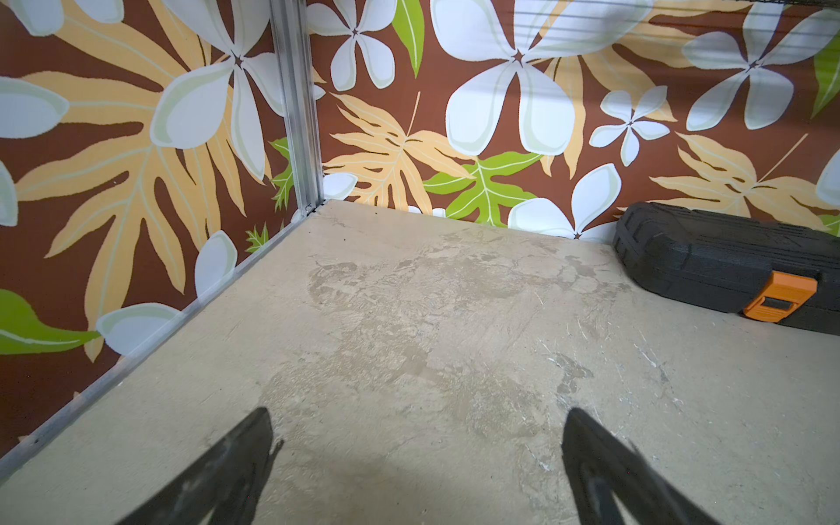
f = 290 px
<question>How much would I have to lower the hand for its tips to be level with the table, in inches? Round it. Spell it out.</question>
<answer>Five inches</answer>
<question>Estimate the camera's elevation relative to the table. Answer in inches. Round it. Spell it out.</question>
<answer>Eight inches</answer>
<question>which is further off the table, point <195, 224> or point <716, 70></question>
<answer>Point <716, 70></answer>
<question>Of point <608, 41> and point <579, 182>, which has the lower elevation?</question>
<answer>Point <579, 182></answer>
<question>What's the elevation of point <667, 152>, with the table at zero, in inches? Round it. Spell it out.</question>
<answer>Five inches</answer>
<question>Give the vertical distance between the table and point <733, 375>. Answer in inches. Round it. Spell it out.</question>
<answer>Zero inches</answer>
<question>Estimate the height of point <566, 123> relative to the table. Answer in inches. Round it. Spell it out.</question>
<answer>Six inches</answer>
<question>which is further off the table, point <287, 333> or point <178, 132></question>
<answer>Point <178, 132></answer>
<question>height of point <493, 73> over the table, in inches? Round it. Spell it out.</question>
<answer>Eight inches</answer>
